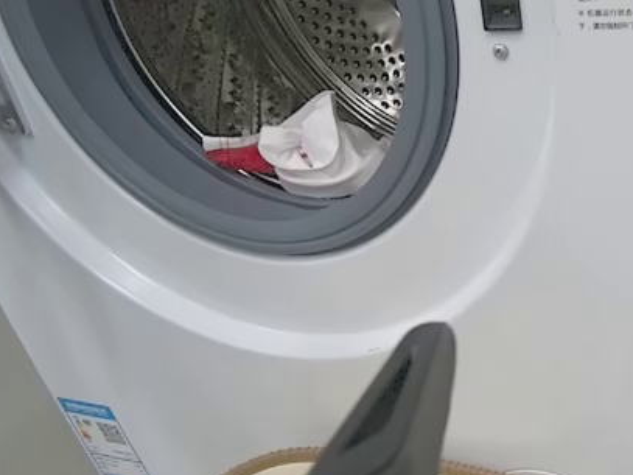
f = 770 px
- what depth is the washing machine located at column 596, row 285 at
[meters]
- 0.451 m
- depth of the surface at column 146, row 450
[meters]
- 0.813 m
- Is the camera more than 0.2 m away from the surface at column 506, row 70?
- yes
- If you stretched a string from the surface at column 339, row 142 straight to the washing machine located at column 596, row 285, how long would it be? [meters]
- 0.252 m
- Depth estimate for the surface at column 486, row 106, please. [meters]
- 0.458 m
